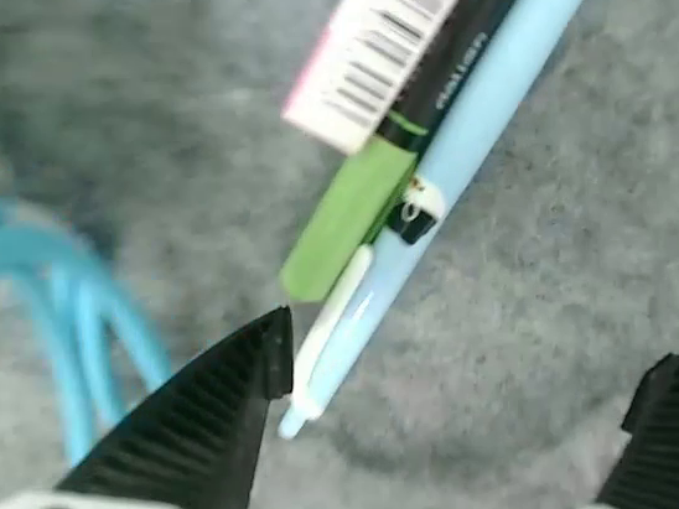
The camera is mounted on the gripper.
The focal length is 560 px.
[request] Is the camera more than 30 centimetres away from the surface at <524, 145>? True or false?
[reply] false
[request] The surface at <34, 161> vs the surface at <17, 440>: is the first one farther from the camera? True or false?
[reply] false
[request] Between the surface at <467, 103> and the surface at <34, 161>, what's the distance?
[reply] around 9.8 centimetres
[request] Estimate the distance that separates the surface at <664, 233> and the surface at <17, 440>.
[reply] around 18.2 centimetres
[request] Identify whichever of the surface at <467, 103> and the surface at <413, 435> lies farther from the camera.
[reply] the surface at <413, 435>
[request] what's the real distance the surface at <524, 145> to the surface at <413, 435>
[reply] around 8.4 centimetres
